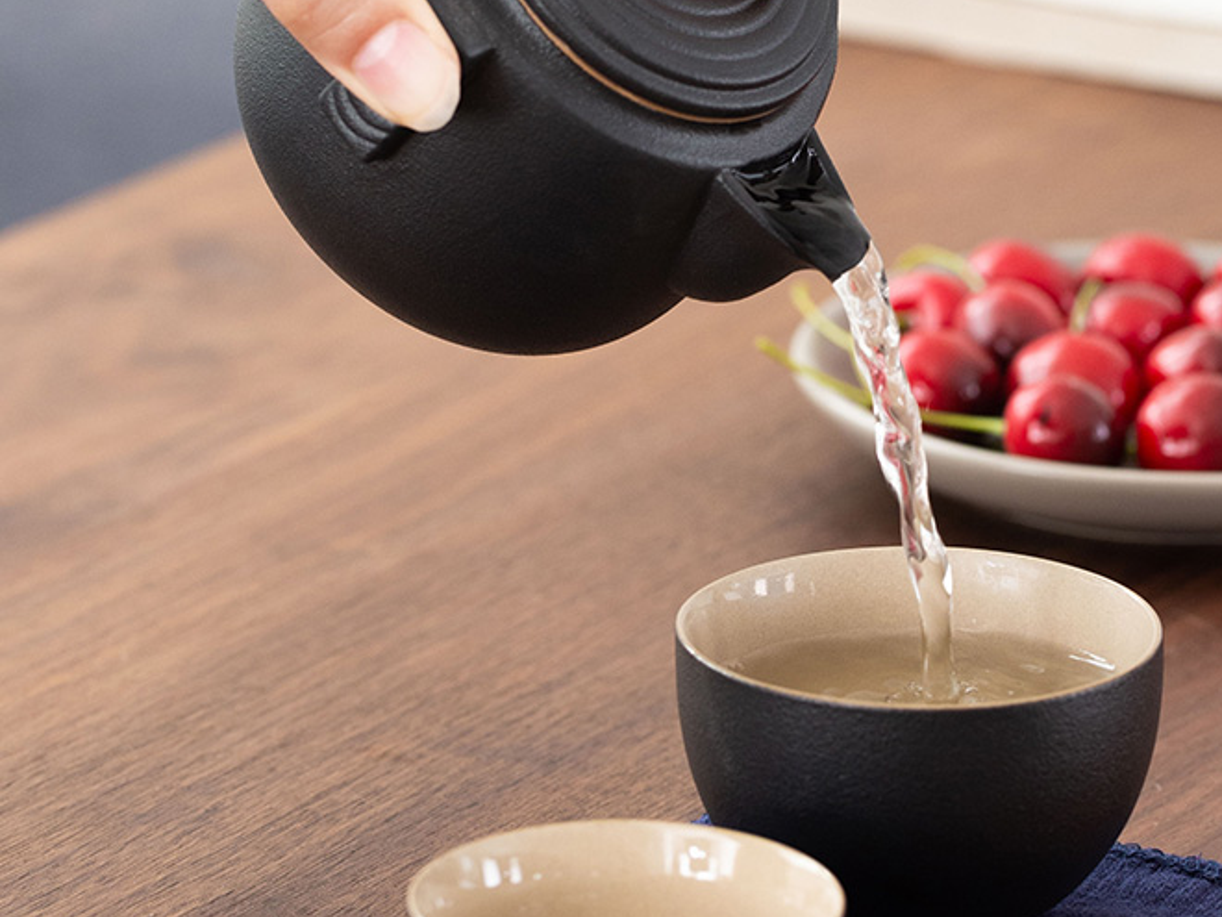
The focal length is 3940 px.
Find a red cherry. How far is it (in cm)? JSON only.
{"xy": [1082, 364], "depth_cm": 79.6}
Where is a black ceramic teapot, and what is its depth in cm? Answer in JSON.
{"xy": [558, 86], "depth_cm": 60.5}
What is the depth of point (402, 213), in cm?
62.8
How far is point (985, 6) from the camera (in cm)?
112.7
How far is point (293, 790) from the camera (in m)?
0.688
